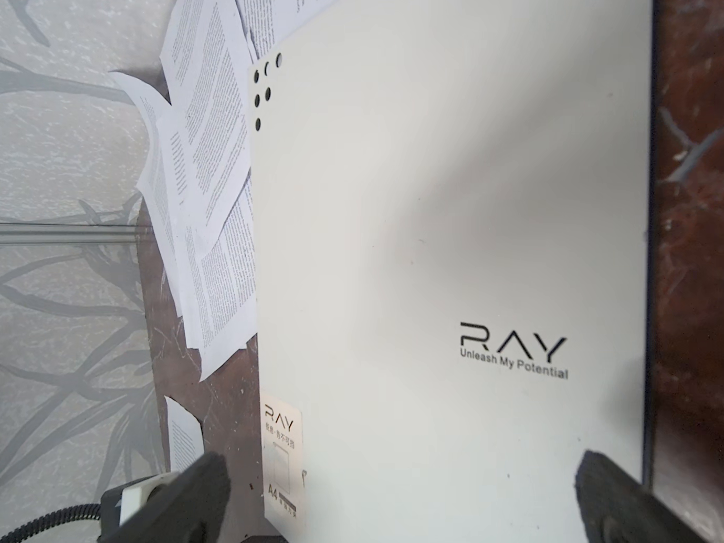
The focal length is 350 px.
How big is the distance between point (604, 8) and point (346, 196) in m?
0.135

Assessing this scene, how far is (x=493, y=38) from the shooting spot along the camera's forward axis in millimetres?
127

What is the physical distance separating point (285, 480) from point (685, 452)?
252mm

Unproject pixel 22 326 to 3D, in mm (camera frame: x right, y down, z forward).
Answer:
(-639, 97, 751)

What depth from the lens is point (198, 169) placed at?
425mm

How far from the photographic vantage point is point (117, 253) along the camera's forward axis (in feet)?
2.886

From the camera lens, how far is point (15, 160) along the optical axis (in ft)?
2.097

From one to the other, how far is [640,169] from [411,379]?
0.394ft

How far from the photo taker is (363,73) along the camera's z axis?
0.184 meters

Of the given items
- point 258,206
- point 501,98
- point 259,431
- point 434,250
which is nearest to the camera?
point 501,98

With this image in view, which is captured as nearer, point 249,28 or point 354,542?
point 354,542

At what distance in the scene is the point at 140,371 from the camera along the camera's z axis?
82.3 cm

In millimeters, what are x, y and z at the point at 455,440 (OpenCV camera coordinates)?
(41, 68, 151)

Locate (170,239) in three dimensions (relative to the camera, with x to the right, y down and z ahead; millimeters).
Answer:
(-276, -44, 553)

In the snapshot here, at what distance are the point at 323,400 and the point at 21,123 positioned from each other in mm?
654

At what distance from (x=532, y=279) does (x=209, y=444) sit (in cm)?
46.1

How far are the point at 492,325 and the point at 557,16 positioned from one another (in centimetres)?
10.3

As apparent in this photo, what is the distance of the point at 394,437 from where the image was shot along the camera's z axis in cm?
18.0

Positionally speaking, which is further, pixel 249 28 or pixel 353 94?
pixel 249 28

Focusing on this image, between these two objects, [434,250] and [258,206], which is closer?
[434,250]

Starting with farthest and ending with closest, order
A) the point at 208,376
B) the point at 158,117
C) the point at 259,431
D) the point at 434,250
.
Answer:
1. the point at 158,117
2. the point at 208,376
3. the point at 259,431
4. the point at 434,250

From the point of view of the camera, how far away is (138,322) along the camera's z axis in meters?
0.853

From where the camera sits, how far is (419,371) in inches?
6.47
